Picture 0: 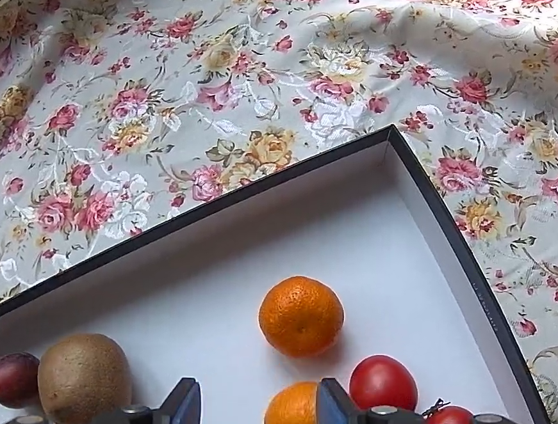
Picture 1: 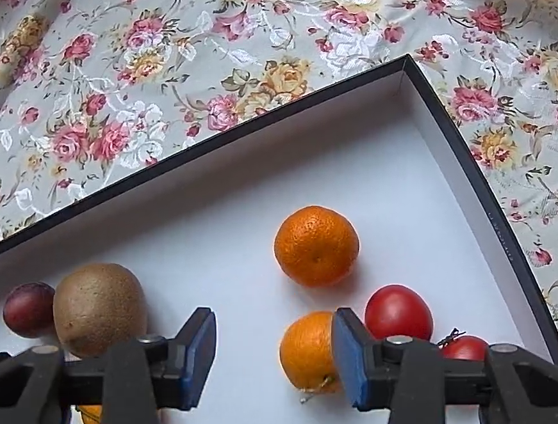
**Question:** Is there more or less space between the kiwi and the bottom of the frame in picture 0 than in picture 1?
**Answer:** less

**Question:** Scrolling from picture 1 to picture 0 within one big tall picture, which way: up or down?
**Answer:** up

